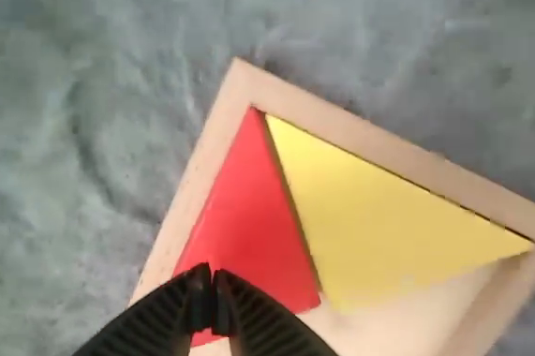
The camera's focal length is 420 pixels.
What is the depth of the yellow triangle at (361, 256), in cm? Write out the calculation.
Real size ≈ 4.6 cm
Edge pixels: (337, 307), (400, 178)
Apparent size = √((400 − 337)² + (307 − 178)²) = 144 px
Depth = focal length × real size / apparent size = 420 × 4.6 / 144 = 13.4 cm
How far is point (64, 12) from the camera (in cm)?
12.5
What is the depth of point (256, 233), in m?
0.134
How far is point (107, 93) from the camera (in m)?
0.131
